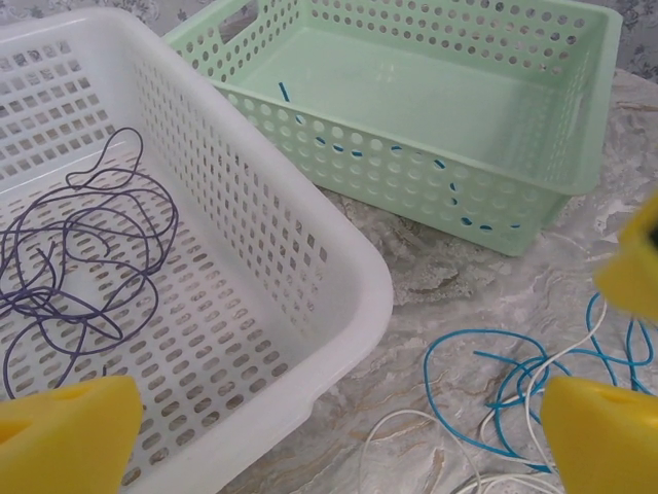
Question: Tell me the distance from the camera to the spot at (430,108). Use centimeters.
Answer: 40.4

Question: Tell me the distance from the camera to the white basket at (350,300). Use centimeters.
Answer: 18.0

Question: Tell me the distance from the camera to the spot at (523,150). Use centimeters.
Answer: 36.7

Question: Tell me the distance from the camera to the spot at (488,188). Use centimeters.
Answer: 25.4

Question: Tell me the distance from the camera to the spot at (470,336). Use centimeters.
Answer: 26.4

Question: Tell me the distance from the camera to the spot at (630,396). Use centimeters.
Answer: 7.8

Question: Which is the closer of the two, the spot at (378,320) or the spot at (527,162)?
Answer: spot at (378,320)

